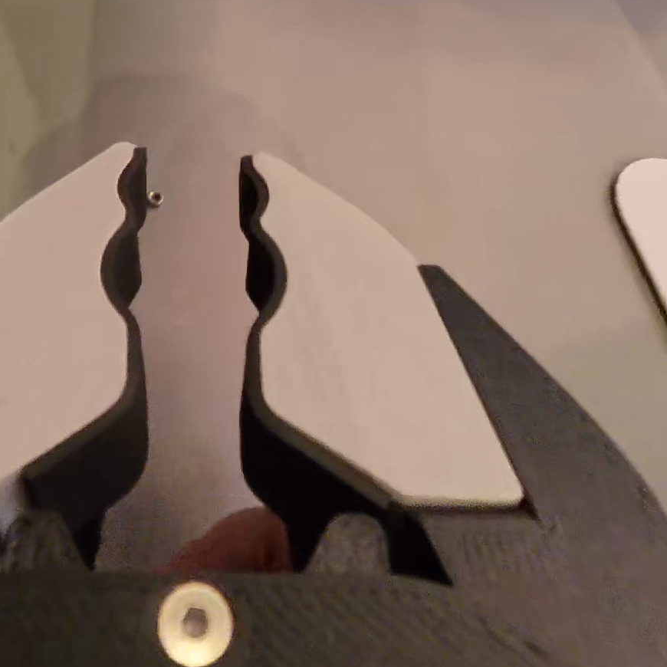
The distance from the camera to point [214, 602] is 58 millimeters.
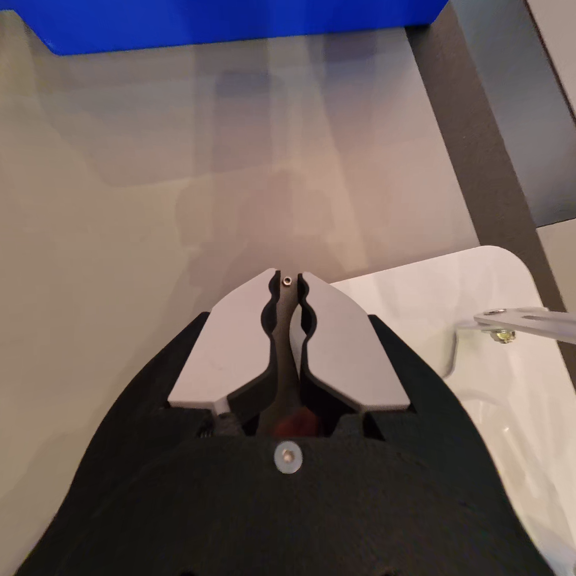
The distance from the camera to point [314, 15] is 159 millimeters.
